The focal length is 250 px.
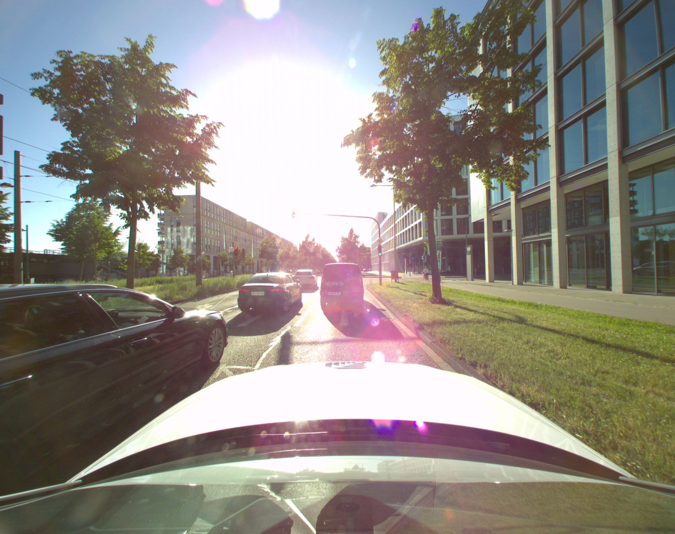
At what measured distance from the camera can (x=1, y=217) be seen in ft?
71.0

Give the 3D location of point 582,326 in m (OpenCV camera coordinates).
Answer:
(5.57, 1.40, 5.86)

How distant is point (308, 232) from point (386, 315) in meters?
59.8

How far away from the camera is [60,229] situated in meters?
29.5

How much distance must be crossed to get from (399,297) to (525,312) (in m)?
4.77

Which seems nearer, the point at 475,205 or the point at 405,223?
the point at 475,205

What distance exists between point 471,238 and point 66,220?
57.0m

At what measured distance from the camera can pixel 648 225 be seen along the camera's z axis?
44.7ft

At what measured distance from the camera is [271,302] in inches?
324

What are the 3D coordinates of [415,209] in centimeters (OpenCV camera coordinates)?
(308, -231, 1061)

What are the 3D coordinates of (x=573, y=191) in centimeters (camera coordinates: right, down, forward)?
(1646, -521, 1796)

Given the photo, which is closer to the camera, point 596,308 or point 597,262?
point 596,308

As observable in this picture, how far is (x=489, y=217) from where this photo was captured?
989 inches

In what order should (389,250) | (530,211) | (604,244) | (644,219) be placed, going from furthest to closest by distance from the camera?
(389,250) → (530,211) → (604,244) → (644,219)

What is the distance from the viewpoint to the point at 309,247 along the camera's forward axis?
213ft

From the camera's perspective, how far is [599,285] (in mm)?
18508

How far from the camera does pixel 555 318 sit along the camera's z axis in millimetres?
6937

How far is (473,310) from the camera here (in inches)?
320

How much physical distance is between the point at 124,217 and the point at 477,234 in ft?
152

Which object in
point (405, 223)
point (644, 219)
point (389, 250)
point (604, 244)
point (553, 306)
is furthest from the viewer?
point (389, 250)

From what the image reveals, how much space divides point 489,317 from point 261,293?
22.4ft

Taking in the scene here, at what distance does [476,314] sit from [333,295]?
482 centimetres

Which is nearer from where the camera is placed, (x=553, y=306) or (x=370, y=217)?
(x=553, y=306)
